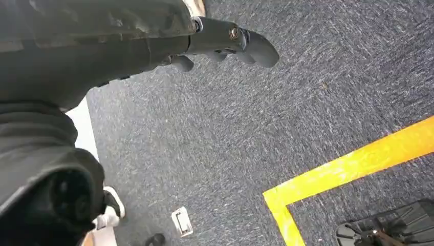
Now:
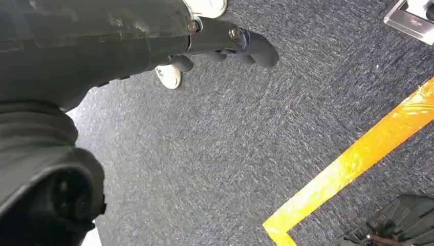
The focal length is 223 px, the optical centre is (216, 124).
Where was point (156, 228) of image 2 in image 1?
[155, 172]
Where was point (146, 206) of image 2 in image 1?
[148, 150]
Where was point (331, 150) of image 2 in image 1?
[358, 137]
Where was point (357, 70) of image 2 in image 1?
[421, 54]
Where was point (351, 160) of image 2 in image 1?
[378, 152]
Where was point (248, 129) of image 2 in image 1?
[270, 97]
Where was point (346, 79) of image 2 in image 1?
[403, 62]
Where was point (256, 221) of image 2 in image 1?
[257, 189]
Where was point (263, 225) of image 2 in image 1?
[263, 194]
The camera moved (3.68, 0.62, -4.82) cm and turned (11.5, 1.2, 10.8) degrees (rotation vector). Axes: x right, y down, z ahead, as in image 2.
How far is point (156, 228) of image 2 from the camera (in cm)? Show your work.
Match in image 1: (155, 172)
Lens distortion: small
Corrected for the turn = (155, 172) rotated by (-11.5, -1.2, -10.8) degrees = (161, 234)
Disparity in y = 234 - 228 = 6 px, too small to triangulate
Depth by eye: about 111.9 cm
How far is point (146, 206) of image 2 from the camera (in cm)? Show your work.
Match in image 1: (148, 150)
Lens distortion: small
Corrected for the turn = (148, 150) rotated by (-11.5, -1.2, -10.8) degrees = (150, 211)
Disparity in y = 211 - 206 = 5 px, too small to triangulate
Depth by eye: about 117.5 cm
